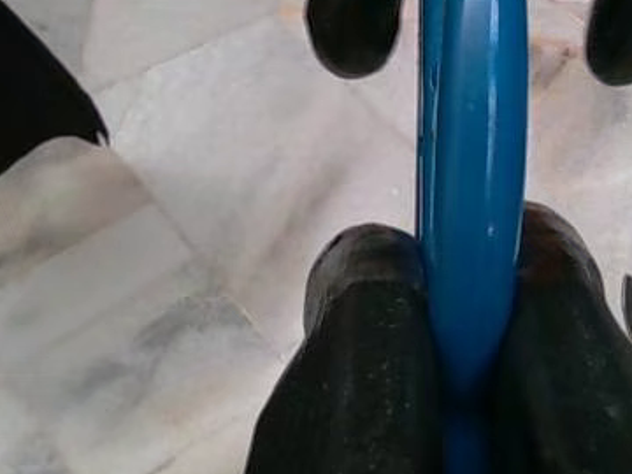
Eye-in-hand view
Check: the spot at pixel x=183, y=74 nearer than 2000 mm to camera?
yes
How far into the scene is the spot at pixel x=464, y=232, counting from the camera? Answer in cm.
7.0 cm
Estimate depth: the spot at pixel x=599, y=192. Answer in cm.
90.7 cm
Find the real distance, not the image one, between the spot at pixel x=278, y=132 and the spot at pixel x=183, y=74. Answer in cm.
19.5 cm
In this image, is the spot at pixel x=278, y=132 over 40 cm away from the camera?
yes
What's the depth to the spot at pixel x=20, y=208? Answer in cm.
108.7 cm
